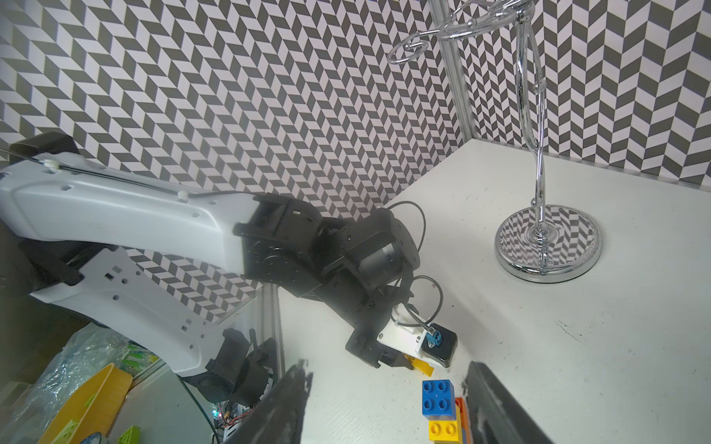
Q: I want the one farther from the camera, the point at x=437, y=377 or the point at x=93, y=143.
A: The point at x=93, y=143 is farther.
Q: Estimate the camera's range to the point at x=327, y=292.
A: Roughly 0.260m from the viewpoint.
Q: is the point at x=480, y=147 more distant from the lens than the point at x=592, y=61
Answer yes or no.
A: Yes.
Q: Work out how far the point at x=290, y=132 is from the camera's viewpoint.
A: The depth is 0.570m.
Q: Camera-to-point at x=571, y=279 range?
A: Roughly 0.342m from the viewpoint.
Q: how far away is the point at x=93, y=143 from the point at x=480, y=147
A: roughly 0.826m
